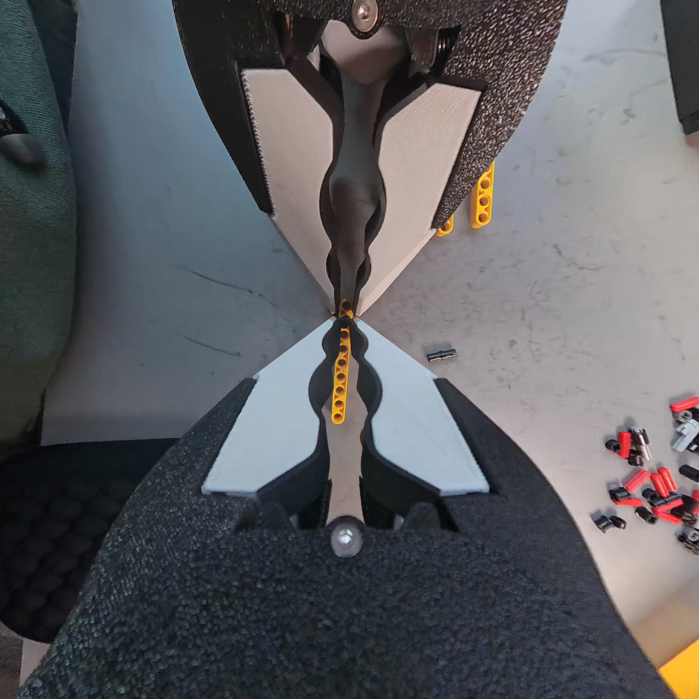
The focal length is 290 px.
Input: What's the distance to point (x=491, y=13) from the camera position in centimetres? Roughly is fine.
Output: around 7 centimeters
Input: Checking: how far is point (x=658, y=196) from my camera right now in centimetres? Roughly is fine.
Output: around 16 centimeters
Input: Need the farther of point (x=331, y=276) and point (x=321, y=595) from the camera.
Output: point (x=331, y=276)
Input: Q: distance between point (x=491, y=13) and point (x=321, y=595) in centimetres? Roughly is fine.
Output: around 12 centimeters
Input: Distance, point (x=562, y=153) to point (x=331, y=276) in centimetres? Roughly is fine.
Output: around 14 centimeters
